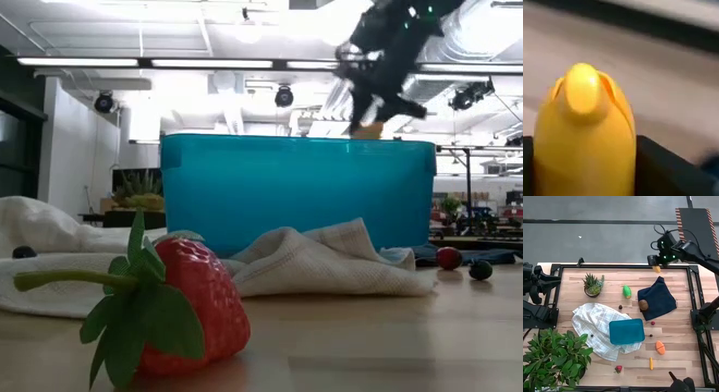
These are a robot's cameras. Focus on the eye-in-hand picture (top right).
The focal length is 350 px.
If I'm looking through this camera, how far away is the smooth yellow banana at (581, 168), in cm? 8.7 cm.
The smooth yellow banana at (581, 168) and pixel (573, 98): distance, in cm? 1.8 cm.
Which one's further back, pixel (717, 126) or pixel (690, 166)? Pixel (717, 126).
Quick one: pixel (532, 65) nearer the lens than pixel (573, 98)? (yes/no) No.
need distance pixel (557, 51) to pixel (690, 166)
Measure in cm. 26.7 cm.
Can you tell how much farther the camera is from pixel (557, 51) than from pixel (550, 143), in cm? 24.8 cm.
